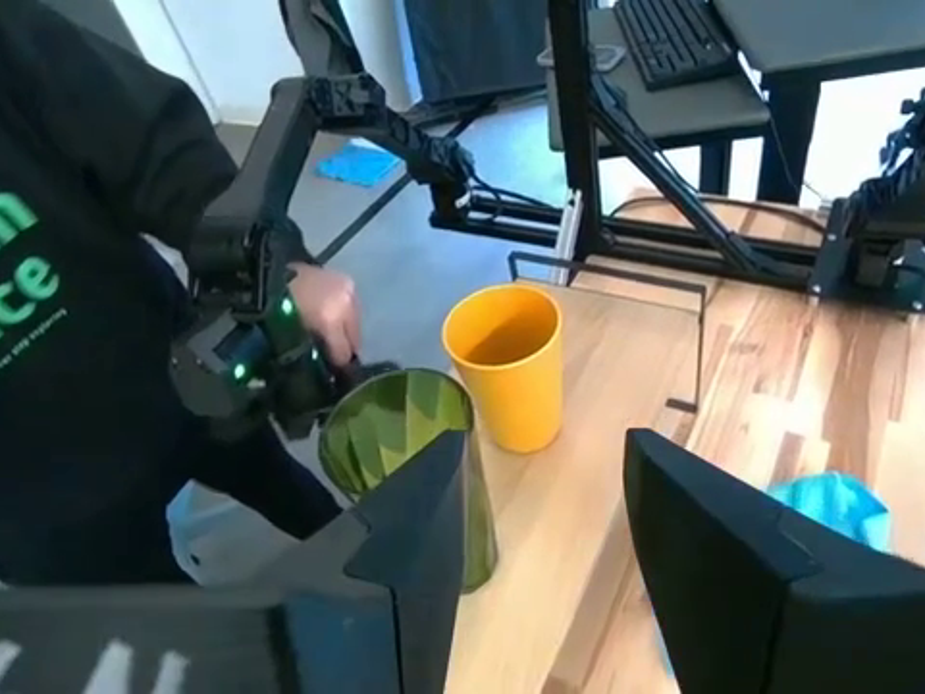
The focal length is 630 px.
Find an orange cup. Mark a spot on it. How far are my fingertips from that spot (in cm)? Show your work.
Where the fingertips would meet: at (554, 458), depth ≈ 10.9 cm
Orange cup: at (505, 320), depth ≈ 48.5 cm
Forward = object depth − fingertip depth = 48.5 − 10.9 = 37.6 cm
Right of the fingertips ≈ -0.1 cm
Down from the fingertips ≈ -4.2 cm
Distance = √(forward² + right² + down²) = √(37.6² + (-0.1)² + (-4.2)²) = 37.8 cm
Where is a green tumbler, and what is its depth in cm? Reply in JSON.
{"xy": [411, 405], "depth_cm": 38.4}
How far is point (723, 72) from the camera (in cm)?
110.4
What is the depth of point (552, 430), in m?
0.512
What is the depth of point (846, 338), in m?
0.731
